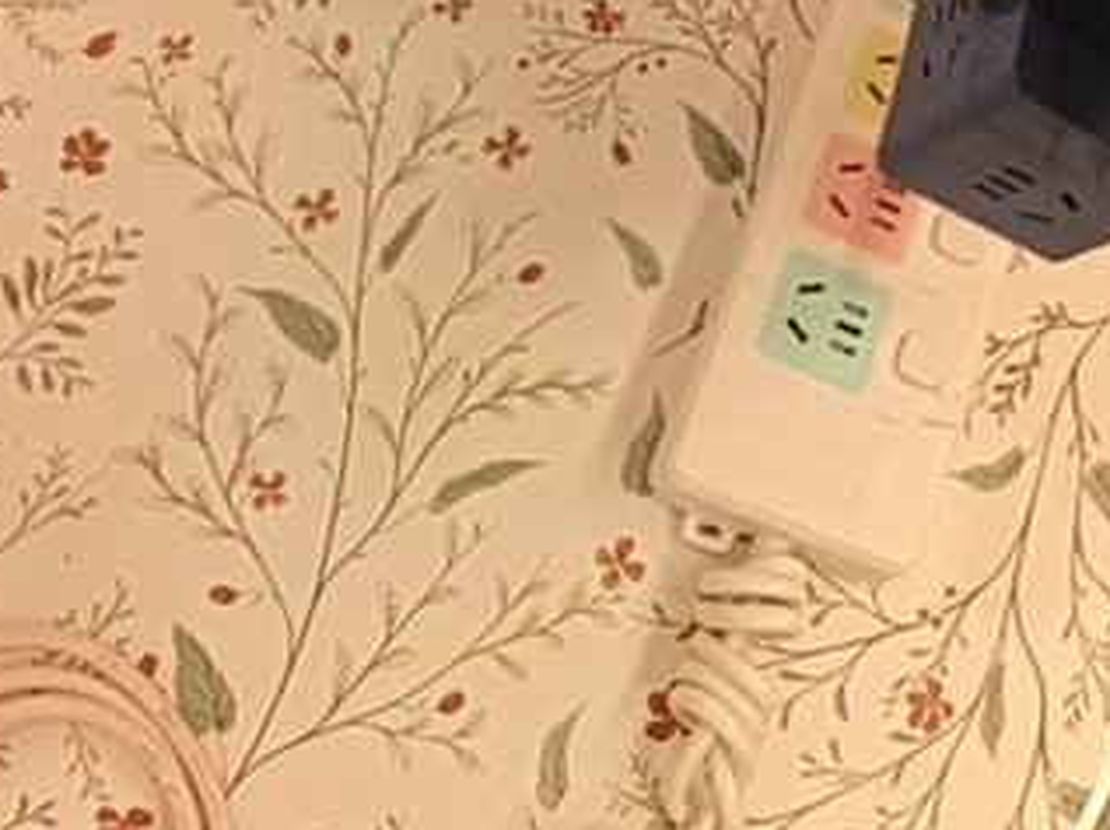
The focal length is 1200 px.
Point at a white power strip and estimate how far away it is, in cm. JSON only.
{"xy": [810, 436], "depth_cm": 32.6}
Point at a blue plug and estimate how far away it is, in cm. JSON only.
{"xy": [1059, 103], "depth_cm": 23.0}
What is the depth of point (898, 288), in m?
0.343
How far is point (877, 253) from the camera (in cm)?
34.5
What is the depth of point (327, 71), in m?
0.371
